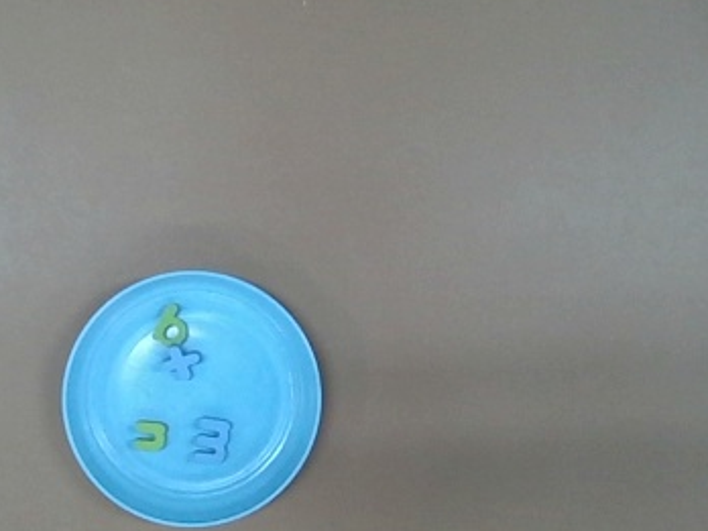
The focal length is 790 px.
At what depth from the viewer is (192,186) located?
2.034 feet

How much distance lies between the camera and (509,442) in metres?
0.664

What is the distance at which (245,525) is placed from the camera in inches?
24.52

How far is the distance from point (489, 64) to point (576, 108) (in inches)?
3.21

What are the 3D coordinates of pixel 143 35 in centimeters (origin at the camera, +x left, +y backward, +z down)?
(16.6, -61.5, -18.0)

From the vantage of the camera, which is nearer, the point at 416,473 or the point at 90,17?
the point at 90,17

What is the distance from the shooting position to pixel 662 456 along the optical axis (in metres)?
0.689

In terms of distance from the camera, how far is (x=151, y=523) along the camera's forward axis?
61.0 cm

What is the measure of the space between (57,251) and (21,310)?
5.5 centimetres

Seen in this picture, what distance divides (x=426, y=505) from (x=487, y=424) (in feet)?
0.275

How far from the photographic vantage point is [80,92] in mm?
605

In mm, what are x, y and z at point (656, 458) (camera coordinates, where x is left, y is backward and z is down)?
(-252, -688, 164)

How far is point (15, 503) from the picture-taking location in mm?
589

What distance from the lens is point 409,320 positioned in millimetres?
650

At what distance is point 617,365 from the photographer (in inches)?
26.87

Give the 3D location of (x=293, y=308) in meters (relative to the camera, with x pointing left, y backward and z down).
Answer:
(0.049, -0.633, 0.035)

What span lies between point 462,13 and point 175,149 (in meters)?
0.256

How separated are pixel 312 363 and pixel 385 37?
0.876ft

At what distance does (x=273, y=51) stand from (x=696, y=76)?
1.155 feet

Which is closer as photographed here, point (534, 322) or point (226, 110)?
point (226, 110)

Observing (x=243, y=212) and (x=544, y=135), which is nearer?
(x=243, y=212)
